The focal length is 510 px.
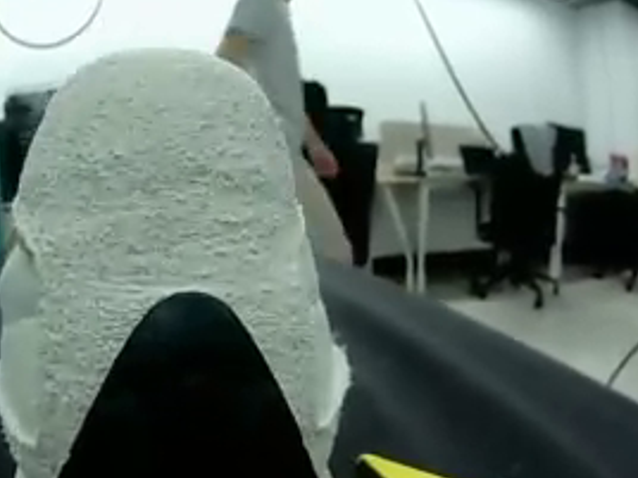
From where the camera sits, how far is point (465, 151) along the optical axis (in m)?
3.524

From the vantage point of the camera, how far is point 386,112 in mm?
3590

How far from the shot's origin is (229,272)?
0.269ft

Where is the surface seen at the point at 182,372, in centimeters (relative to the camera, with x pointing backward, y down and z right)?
(-7.2, 2.0, -2.0)

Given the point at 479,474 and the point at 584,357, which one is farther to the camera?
the point at 584,357

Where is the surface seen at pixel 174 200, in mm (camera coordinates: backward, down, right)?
(-80, -6, -23)

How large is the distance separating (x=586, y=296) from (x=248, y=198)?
3.713 metres

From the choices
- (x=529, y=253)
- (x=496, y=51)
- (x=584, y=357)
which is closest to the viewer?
(x=584, y=357)

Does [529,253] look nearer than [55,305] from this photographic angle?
No

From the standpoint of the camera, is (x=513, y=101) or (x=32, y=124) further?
(x=513, y=101)

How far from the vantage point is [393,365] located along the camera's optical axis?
0.249 meters

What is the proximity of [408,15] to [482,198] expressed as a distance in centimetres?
146.9

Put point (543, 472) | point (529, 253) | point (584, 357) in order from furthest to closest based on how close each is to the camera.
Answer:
point (529, 253) → point (584, 357) → point (543, 472)

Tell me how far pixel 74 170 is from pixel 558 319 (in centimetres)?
311.8

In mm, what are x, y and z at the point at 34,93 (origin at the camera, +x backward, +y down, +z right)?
(-2470, -879, -1576)

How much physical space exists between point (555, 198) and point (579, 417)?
3085 mm

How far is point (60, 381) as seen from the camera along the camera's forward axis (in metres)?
0.071

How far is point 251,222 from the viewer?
0.085 metres

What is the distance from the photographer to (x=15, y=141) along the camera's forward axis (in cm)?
230.3

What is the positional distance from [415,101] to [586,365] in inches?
89.59

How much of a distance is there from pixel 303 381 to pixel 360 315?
0.826ft

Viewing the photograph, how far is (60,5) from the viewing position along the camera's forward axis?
269.7cm

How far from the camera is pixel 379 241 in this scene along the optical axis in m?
3.650
